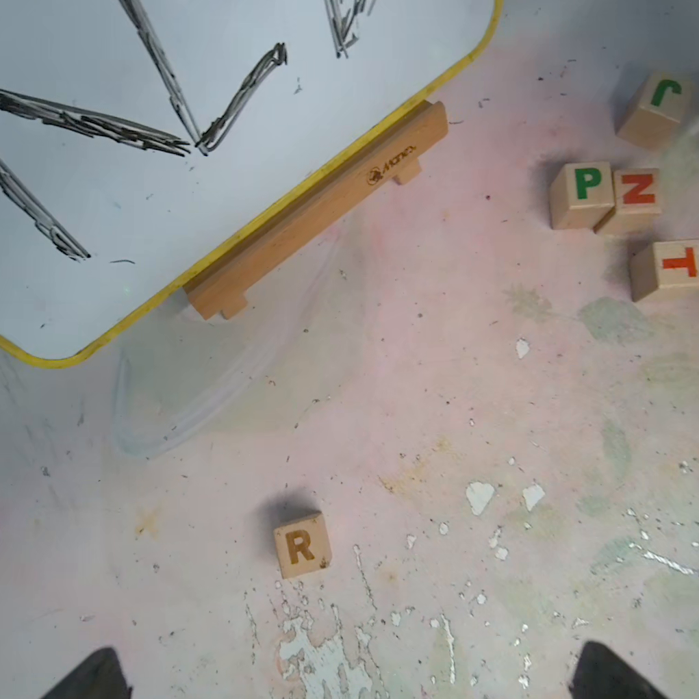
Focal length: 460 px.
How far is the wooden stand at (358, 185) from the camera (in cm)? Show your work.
Real span: about 18.8 cm
Edge pixels: (196, 310), (446, 118)
Span in the image = sqrt((446 - 196)^2 + (310 - 118)^2) = 315 px
Depth = focal length * real span / span in the image = 460 * 18.8 / 315 = 27.5 cm
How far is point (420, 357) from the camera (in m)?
0.321
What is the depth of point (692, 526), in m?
0.299
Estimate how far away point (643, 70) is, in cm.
33.2
